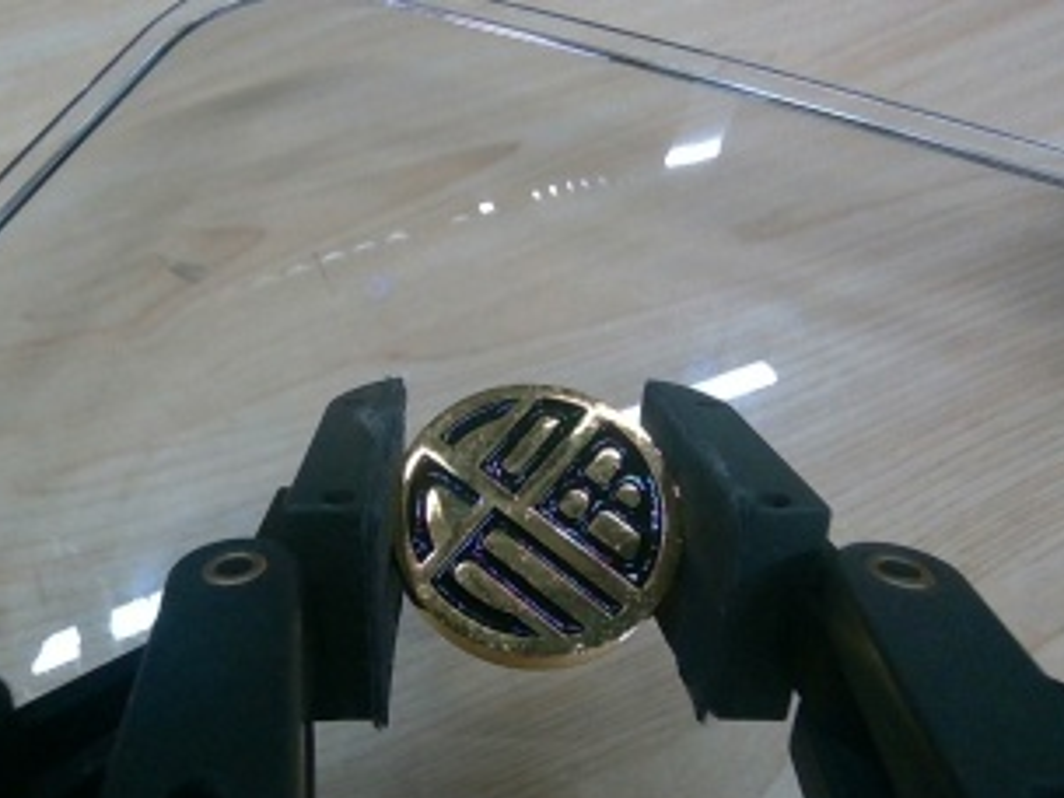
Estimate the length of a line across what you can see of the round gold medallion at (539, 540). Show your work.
Actual size: about 3.5 cm
Endpoints: (539, 386), (539, 666)
Size in pixels = 666 - 386 = 280 px
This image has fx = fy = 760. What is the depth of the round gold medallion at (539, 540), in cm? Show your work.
Distance from the camera = focal length * actual size / size in pixels = 760 * 3.5 / 280 = 9.5 cm
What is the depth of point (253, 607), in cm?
6.6
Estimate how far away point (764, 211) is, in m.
0.19
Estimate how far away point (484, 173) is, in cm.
20.2
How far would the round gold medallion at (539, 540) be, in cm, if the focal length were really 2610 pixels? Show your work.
Distance from the camera = focal length * actual size / size in pixels = 2610 * 3.5 / 280 = 32.6 cm
